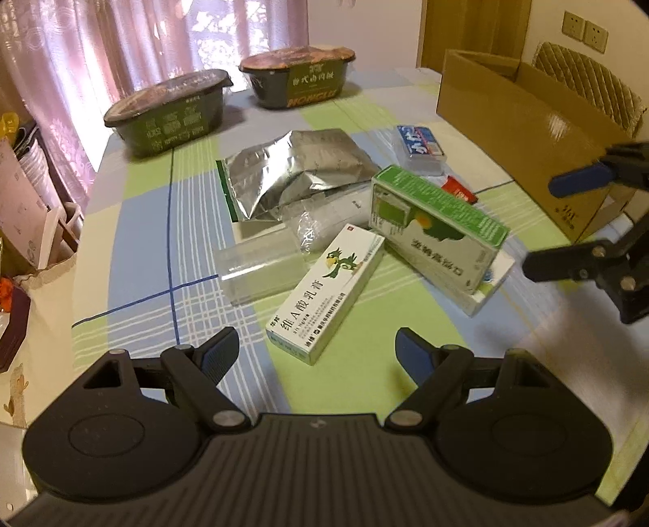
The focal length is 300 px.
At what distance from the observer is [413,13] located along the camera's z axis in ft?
1.850

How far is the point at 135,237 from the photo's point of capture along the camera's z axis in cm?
29.9

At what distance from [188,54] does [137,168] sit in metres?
1.067

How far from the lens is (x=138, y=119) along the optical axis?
0.335 m

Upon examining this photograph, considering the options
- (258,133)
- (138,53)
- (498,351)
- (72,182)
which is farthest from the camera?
(72,182)

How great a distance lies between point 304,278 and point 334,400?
0.317 ft

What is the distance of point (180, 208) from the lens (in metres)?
0.326

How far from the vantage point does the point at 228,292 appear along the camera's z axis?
24.3cm

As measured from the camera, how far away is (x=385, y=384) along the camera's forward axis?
204 mm

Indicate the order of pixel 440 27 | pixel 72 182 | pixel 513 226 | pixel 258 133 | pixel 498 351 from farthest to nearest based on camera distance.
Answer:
1. pixel 72 182
2. pixel 440 27
3. pixel 258 133
4. pixel 513 226
5. pixel 498 351

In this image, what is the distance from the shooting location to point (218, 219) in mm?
313

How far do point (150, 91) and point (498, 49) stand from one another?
987 millimetres

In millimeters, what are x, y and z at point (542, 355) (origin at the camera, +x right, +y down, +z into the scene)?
(198, 86, 203)

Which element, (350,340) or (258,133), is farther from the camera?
(258,133)

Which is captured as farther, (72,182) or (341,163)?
(72,182)

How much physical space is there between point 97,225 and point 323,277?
30.4 centimetres

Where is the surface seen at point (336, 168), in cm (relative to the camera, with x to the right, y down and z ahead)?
(1.9, -9.5, 30.9)

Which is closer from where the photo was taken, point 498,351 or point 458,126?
point 498,351

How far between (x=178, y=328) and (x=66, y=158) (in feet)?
4.829

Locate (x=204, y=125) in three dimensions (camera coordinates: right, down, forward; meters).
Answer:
(-0.176, -0.206, 0.414)

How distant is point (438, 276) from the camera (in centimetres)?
23.9

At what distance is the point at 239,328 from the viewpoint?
23.7cm

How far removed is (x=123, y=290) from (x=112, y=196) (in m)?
0.176
